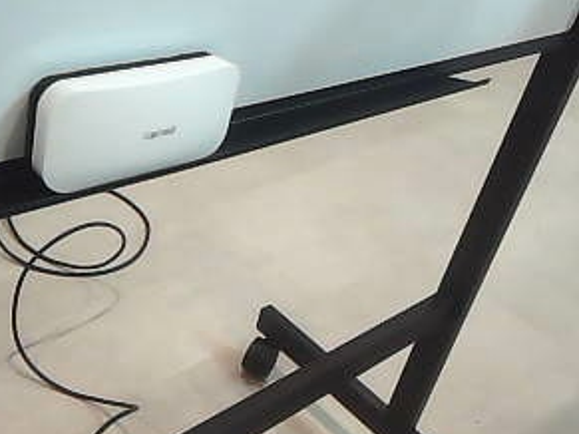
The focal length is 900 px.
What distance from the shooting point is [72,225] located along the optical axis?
1571mm

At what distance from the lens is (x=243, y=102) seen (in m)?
0.581

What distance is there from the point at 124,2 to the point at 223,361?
3.192ft

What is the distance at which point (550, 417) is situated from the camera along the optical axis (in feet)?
4.711

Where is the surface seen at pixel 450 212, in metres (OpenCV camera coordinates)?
(0.340, -0.011, 1.923)

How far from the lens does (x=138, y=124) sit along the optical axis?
1.572ft

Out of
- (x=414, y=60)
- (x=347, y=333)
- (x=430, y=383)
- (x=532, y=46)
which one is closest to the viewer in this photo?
(x=414, y=60)

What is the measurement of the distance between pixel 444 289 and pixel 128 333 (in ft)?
1.743

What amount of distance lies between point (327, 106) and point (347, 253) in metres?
1.084

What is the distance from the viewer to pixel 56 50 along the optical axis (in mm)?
450

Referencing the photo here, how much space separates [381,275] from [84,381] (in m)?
0.613

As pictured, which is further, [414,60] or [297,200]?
[297,200]

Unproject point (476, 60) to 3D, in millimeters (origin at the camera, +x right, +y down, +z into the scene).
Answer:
(159, -133, 777)

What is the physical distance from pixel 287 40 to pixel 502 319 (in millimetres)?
1140

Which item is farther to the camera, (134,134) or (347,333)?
(347,333)

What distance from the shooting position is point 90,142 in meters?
0.464

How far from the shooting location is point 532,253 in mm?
1820

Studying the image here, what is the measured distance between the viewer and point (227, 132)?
562mm

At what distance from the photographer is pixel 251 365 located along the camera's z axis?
1351 mm

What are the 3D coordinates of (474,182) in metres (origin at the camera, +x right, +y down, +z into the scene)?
(0.418, -0.079, 2.062)

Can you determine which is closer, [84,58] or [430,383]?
[84,58]

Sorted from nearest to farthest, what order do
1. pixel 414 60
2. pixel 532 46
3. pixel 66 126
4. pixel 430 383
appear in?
pixel 66 126 < pixel 414 60 < pixel 532 46 < pixel 430 383

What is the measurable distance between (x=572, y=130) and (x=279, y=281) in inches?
43.95
